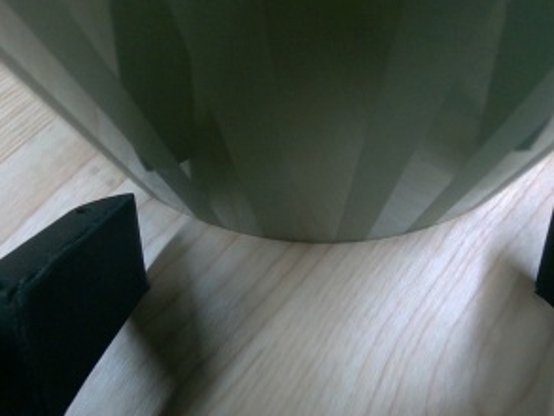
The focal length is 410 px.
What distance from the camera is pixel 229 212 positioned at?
0.300ft

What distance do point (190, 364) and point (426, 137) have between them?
6.9 cm

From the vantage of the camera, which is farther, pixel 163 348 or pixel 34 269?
pixel 163 348

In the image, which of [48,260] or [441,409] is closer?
[48,260]

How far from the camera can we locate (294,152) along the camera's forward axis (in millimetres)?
64

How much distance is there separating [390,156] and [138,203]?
0.070 m

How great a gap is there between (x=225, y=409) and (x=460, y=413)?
49 mm

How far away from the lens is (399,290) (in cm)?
9.4

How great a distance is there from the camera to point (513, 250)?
9.5 cm

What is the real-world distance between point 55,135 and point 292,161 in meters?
0.084

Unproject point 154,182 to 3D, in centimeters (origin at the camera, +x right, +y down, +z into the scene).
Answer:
(-2.4, -0.5, 8.2)

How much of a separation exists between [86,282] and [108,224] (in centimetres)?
1.1

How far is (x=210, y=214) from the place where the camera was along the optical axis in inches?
3.79

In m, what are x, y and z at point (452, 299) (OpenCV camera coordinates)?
(0.041, 0.021, 0.092)

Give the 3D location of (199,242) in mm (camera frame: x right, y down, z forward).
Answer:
(-19, 9, 103)

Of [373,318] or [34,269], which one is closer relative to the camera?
[34,269]

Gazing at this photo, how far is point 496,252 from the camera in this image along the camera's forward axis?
9.5 cm

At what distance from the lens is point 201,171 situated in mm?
75

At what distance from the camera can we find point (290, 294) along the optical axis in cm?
9.6

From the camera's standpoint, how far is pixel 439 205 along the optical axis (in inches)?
3.36
